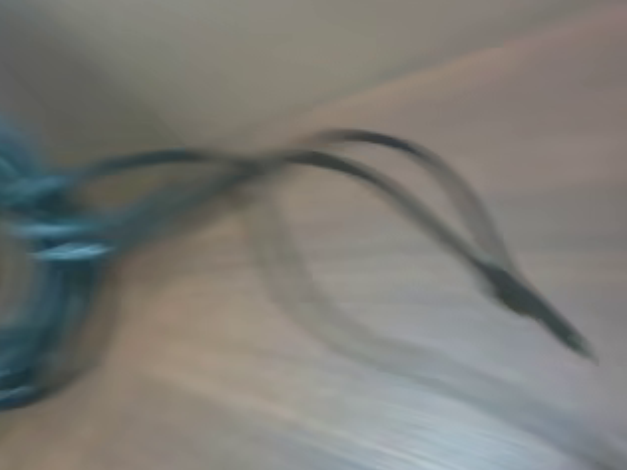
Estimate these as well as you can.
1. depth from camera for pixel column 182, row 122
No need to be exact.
approximately 1.01 meters
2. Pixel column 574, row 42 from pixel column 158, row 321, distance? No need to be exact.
approximately 0.47 meters
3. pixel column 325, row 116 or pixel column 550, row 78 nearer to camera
pixel column 550, row 78
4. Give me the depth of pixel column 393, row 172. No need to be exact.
approximately 0.57 meters
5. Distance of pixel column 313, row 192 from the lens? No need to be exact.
approximately 0.65 meters
